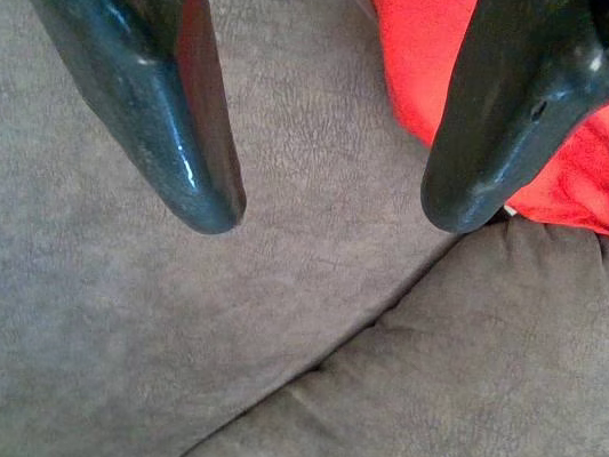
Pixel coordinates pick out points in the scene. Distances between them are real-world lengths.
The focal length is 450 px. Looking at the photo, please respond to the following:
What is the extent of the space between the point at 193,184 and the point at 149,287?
0.820 ft

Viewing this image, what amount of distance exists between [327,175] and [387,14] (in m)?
0.121

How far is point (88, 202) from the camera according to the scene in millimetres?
268

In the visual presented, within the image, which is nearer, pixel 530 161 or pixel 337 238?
pixel 530 161

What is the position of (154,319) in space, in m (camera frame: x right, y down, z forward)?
(-0.105, 0.064, 0.321)

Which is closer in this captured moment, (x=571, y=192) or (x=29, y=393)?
(x=571, y=192)

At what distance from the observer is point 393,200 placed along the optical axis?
1.019ft

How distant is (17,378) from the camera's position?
0.338m

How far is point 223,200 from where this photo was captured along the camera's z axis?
8.6 centimetres

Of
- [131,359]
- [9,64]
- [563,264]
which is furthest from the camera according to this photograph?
[131,359]

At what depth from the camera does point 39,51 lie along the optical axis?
23.0cm

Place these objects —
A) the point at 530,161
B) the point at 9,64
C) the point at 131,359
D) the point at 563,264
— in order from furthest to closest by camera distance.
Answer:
the point at 131,359 > the point at 563,264 > the point at 9,64 > the point at 530,161

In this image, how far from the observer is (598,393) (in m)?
0.271

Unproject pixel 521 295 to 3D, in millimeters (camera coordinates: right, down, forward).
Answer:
(141, 43, 286)

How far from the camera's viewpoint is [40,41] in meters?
0.229

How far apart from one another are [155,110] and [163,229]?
234 mm

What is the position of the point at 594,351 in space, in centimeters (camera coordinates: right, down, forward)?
(18.0, 7.6, 26.9)

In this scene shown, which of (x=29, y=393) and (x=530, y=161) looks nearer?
(x=530, y=161)

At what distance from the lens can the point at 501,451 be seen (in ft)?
0.948

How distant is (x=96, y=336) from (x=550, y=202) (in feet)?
1.038

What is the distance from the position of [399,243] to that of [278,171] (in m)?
0.109

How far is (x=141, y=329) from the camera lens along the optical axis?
324mm
